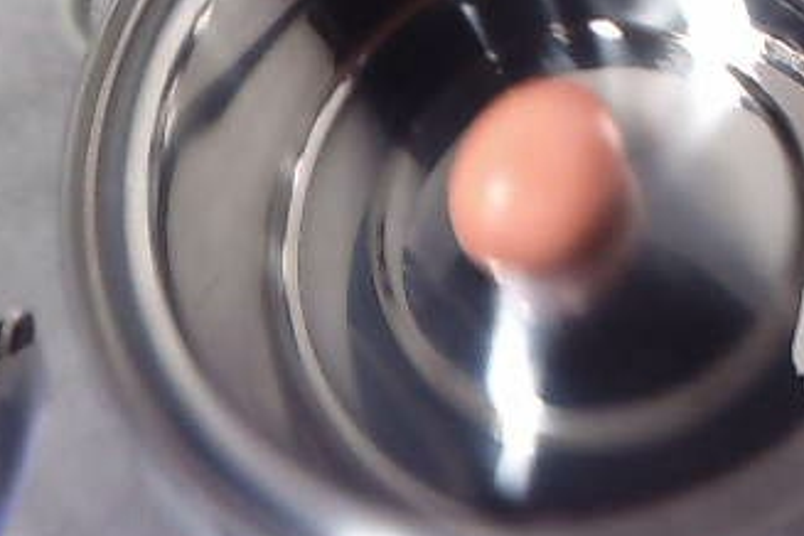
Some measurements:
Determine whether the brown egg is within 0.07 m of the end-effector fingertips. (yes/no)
No.
